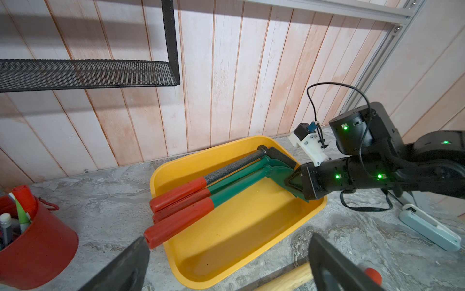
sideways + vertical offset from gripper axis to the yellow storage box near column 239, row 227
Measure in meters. right 0.024 m / down 0.216 m
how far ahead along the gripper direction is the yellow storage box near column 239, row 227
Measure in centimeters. 18.4 cm
